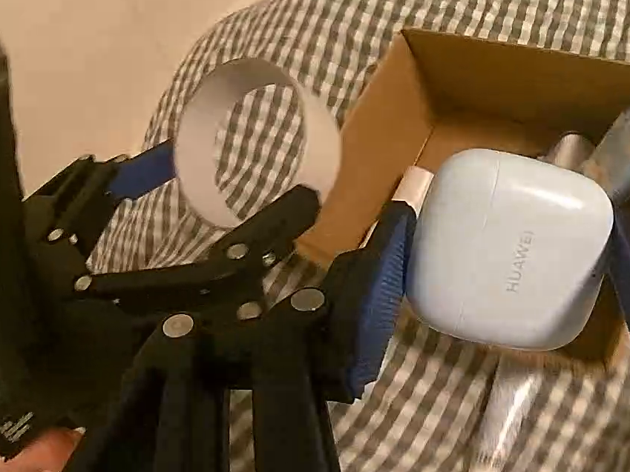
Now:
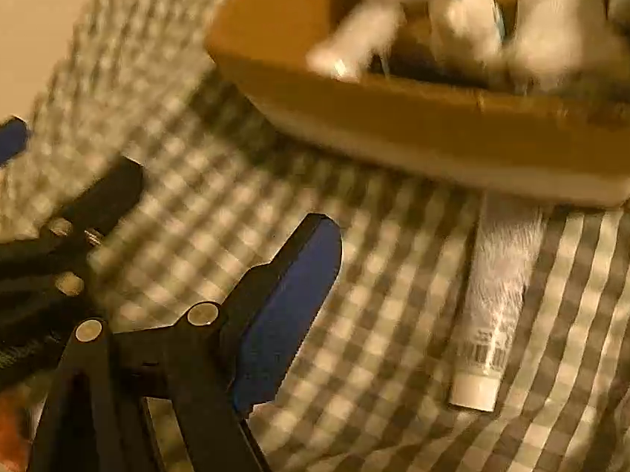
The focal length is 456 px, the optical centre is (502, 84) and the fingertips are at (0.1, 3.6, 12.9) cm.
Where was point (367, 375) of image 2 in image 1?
[412, 459]
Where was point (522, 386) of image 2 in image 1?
out of view
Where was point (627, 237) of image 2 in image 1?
[601, 391]
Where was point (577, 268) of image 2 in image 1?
[562, 408]
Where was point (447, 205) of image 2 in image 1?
[474, 353]
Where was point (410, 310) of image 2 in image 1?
[444, 422]
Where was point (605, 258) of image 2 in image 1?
[583, 403]
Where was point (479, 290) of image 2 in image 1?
[491, 417]
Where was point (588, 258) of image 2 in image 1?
[571, 403]
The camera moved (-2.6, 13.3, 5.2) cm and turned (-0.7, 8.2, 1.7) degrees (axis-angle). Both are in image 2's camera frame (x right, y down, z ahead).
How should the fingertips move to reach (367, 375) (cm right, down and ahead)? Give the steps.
Match in image 1: (412, 459)
Lens distortion: too large to triangulate
Depth: about 18.7 cm
Right of the camera: about -6.8 cm
Down from the camera: about 14.6 cm
Offset = (right, down, depth) - fingertips = (-6.8, 14.6, 18.7) - (0.1, 3.6, 12.9) = (-6.9, 11.0, 5.8) cm
Between the fingers? no
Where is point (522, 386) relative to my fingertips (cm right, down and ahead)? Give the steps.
Match in image 1: out of view, so can't triangulate
Depth: about 18.0 cm
Right of the camera: about 0.9 cm
Down from the camera: about 14.3 cm
Offset = (right, down, depth) - fingertips = (0.9, 14.3, 18.0) - (0.1, 3.6, 12.9) = (0.8, 10.7, 5.1) cm
Between the fingers? no
